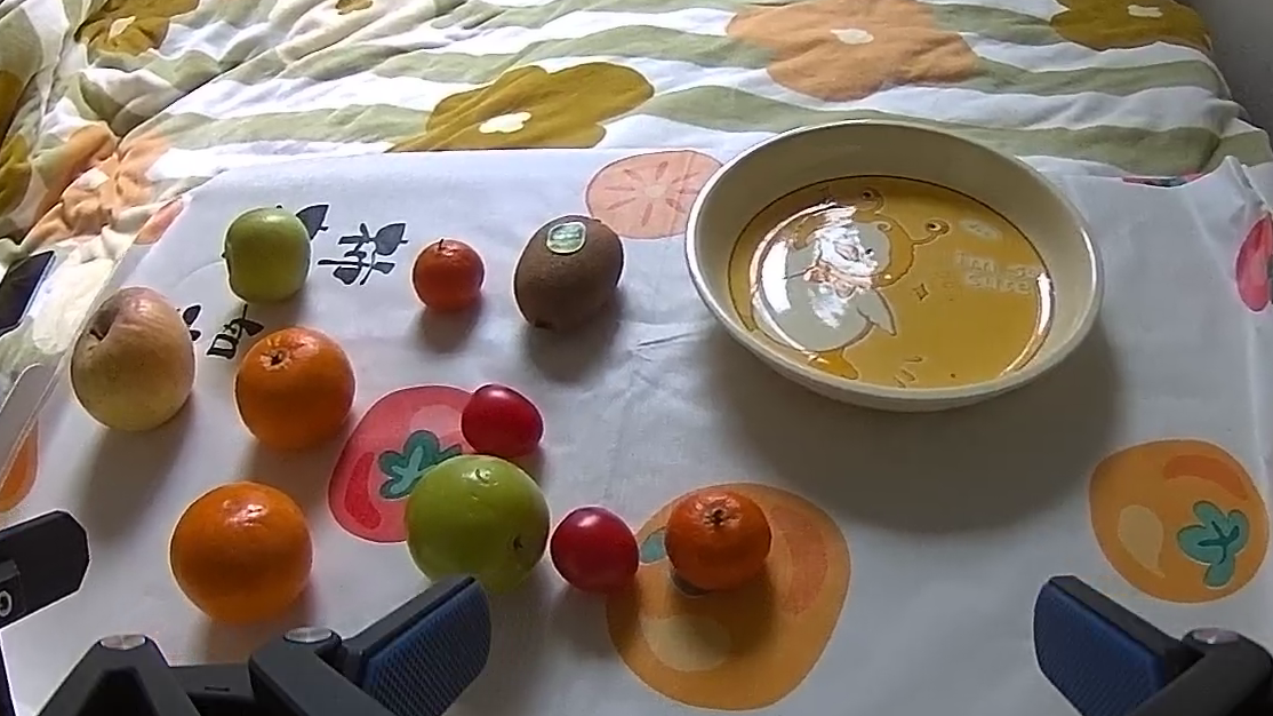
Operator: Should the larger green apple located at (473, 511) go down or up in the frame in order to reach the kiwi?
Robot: Up
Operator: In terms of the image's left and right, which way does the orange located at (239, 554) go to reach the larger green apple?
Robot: Right
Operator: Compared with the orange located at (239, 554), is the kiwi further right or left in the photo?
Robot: Right
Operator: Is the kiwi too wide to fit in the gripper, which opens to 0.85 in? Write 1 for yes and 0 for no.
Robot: 1
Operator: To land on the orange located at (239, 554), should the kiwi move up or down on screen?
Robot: Down
